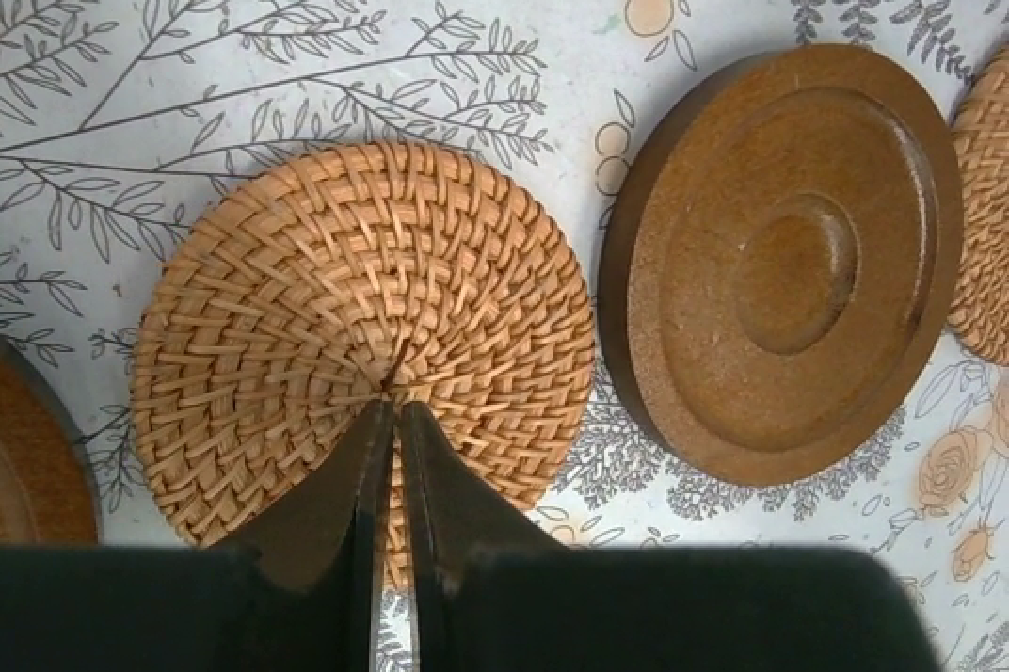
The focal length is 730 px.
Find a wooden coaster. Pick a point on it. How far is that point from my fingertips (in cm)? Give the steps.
Where the fingertips would meet: pixel (392, 414), depth ≈ 14.9 cm
Wooden coaster: pixel (780, 245), depth ≈ 18.2 cm
Forward = object depth − fingertip depth = 18.2 − 14.9 = 3.3 cm
Right of the fingertips ≈ 9.6 cm
Down from the fingertips ≈ -3.8 cm
Straight-line distance = √(forward² + right² + down²) = √(3.3² + 9.6² + (-3.8)²) = 10.8 cm
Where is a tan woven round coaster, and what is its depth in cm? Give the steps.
Pixel: (981, 125)
Edges: (978, 78), (978, 354)
Apparent size = 354 − 78 = 276 px
True size ≈ 8.0 cm
Distance from the camera = focal length × true size / apparent size = 730 × 8.0 / 276 = 21.2 cm
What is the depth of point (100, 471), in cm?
13.9
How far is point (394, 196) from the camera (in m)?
0.14
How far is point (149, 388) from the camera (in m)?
0.13
